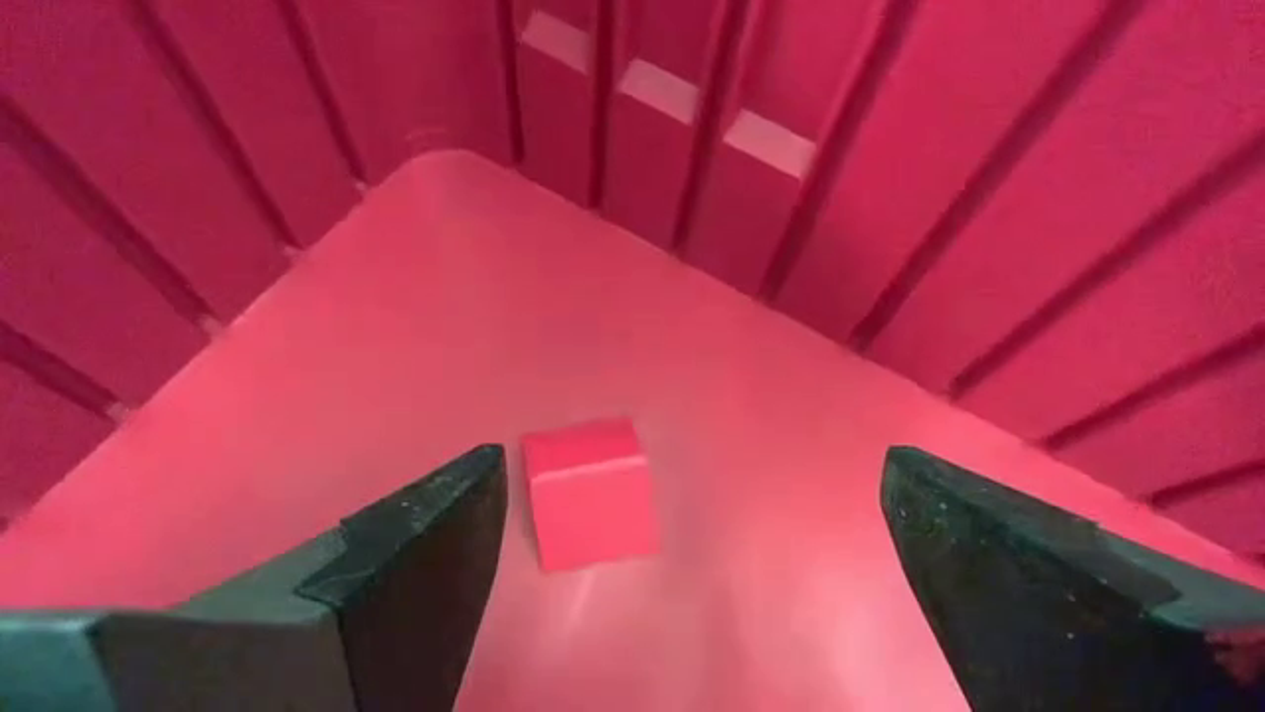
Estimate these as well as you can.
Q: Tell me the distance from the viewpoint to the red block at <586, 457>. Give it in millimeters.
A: Roughly 166 millimeters
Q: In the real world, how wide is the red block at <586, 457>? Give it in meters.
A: Roughly 0.030 meters
